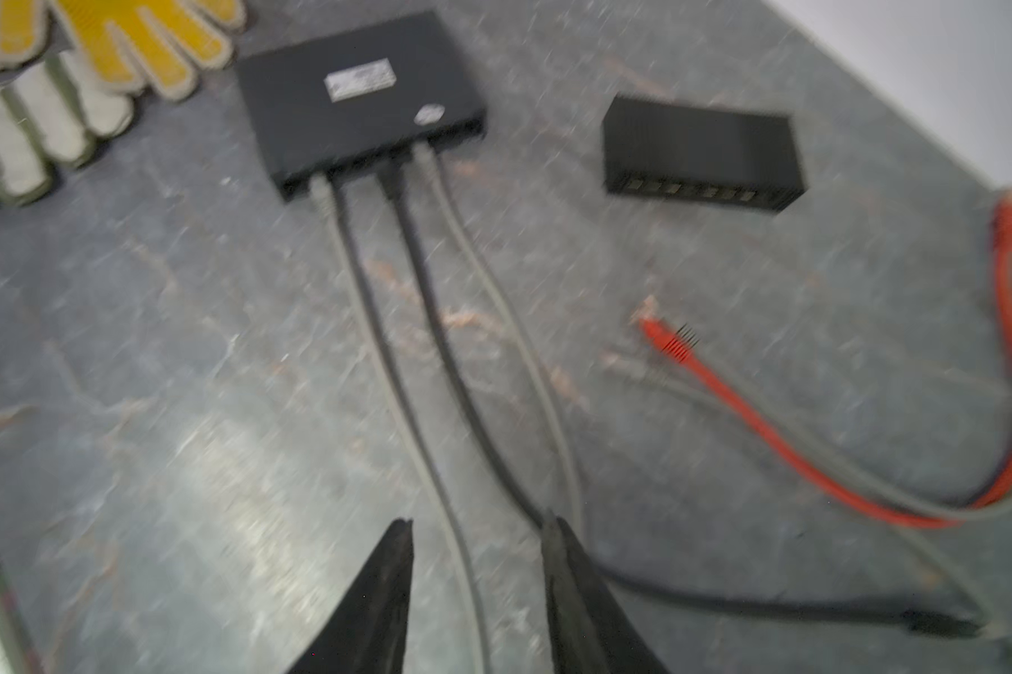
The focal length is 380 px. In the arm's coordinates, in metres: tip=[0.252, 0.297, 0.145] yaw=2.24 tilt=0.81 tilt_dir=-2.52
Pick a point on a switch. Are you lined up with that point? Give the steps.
Switch: pixel (353, 117)
Going straight down, the gripper lands at: (459, 500)
Gap right in the picture ≈ -0.079 m
Gap up in the picture ≈ 0.234 m
Picture right, in the arm's axes = (cos(yaw), sin(yaw)) = (cos(2.24), sin(2.24)) = (-0.620, 0.784)
Picture up, in the arm's axes = (-sin(yaw), cos(yaw)) = (-0.784, -0.620)
Move = gap right × picture right + gap up × picture up = -0.079 × (-0.620, 0.784) + 0.234 × (-0.784, -0.620) = (-0.134, -0.207) m
Target = tip + move = (0.252, 0.297) + (-0.134, -0.207) = (0.118, 0.090) m
Distance to move = √((-0.134)² + (-0.207)²) = 0.247 m
Lined up (within 0.02 m)? 0.247 ≥ 0.02, so no
